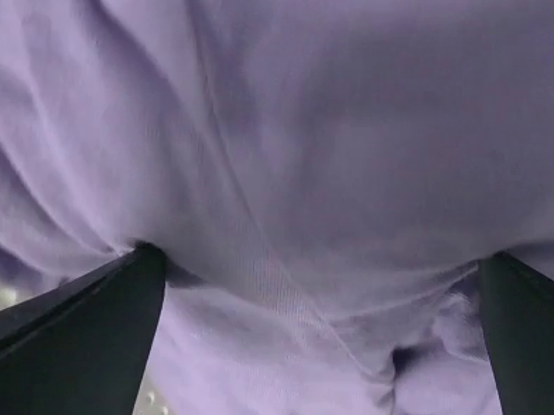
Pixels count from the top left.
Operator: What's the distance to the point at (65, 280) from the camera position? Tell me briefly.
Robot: 16.4 cm from the camera.
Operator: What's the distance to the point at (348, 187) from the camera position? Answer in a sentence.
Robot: The depth is 12.2 cm.
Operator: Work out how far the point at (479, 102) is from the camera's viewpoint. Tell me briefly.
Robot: Around 11.0 cm.
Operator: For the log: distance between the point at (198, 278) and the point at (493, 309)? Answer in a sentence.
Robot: The distance is about 7.4 cm.
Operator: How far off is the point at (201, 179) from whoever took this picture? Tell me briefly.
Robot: 12.7 cm, roughly.
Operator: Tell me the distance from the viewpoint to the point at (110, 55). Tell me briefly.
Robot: About 11.3 cm.
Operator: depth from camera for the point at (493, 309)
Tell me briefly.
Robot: About 12.8 cm.
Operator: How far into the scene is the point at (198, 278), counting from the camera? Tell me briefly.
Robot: 14.8 cm, roughly.
